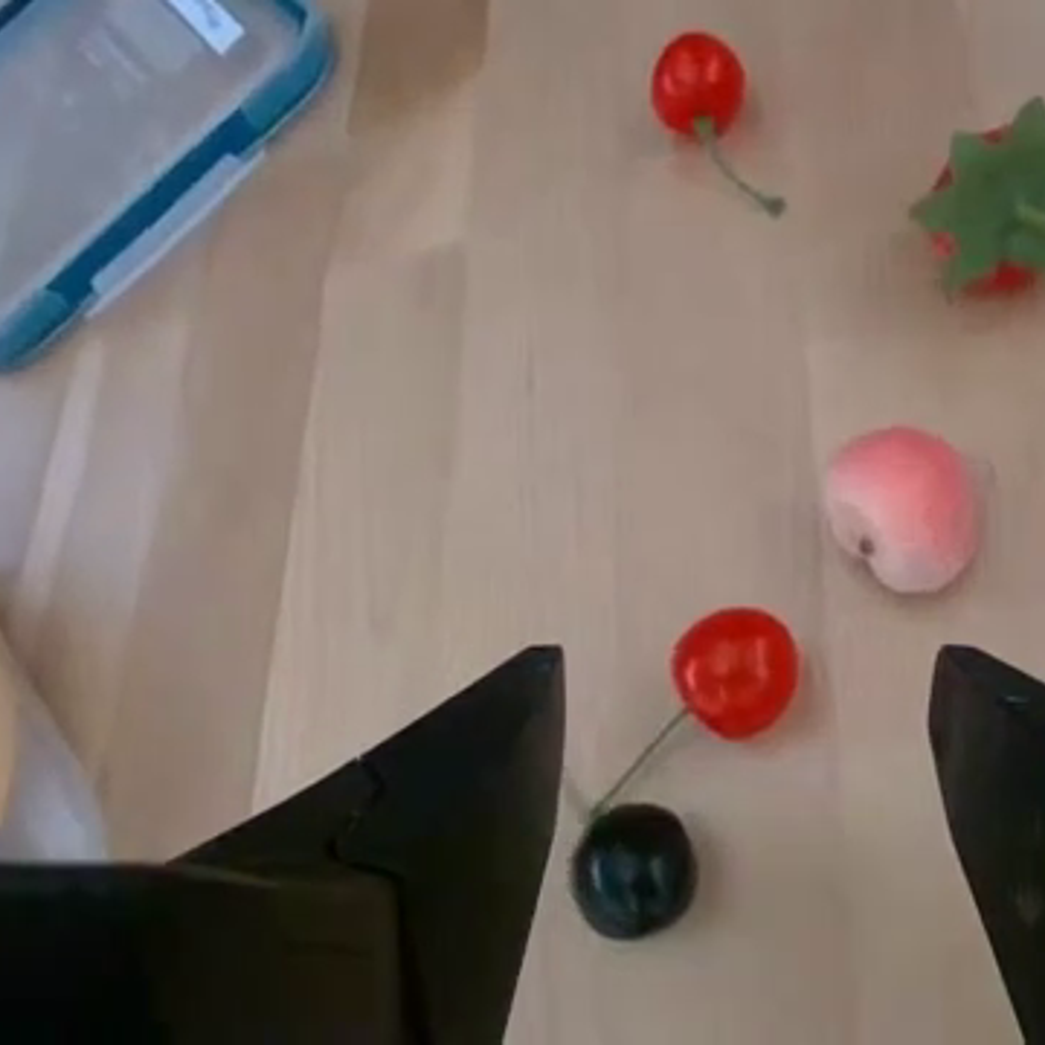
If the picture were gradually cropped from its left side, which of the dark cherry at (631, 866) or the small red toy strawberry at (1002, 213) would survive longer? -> The small red toy strawberry
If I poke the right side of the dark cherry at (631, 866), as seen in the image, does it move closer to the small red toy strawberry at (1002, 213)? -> No
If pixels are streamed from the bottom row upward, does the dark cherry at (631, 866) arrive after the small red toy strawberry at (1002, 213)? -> No
